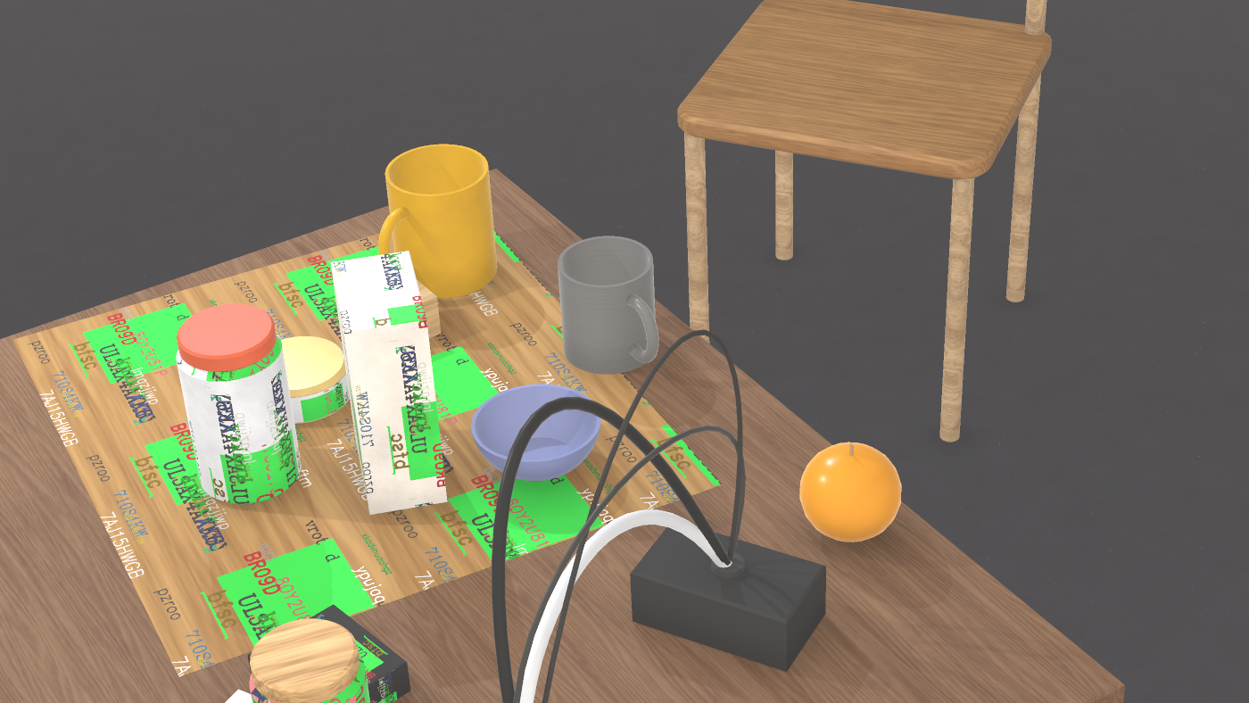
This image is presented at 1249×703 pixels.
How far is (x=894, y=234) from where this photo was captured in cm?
355.9

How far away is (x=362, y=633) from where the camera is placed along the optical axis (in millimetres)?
1522

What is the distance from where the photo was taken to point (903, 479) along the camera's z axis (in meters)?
3.03

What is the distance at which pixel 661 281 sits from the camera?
136.67 inches

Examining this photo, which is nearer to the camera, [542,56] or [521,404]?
[521,404]

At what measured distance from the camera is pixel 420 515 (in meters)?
1.67

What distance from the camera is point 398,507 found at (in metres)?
1.68

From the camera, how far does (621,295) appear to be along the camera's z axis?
1.77 m

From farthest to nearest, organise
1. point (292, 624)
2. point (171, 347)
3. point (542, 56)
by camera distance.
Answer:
point (542, 56) → point (171, 347) → point (292, 624)

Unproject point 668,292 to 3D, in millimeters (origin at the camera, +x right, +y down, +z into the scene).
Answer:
(70, -94, 3445)

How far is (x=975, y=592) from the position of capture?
157.3cm

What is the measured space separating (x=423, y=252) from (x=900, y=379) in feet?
4.78

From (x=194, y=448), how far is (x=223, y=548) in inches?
3.42

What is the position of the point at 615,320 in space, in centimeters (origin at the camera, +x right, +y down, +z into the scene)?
(-0.8, -2.5, 178.6)

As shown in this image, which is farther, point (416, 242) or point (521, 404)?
point (416, 242)

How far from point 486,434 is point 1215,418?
1.69 m

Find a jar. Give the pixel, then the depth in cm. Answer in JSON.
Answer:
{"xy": [238, 403], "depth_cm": 163.1}

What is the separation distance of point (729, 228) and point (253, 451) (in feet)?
6.59
